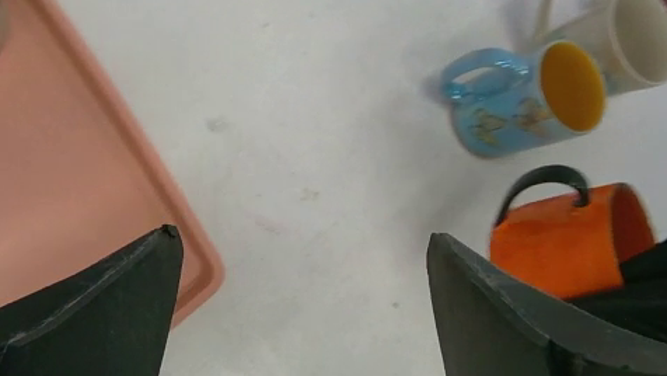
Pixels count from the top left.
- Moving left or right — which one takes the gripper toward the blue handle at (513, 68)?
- right
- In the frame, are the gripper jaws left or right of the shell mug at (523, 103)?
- left
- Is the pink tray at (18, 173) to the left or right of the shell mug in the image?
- left
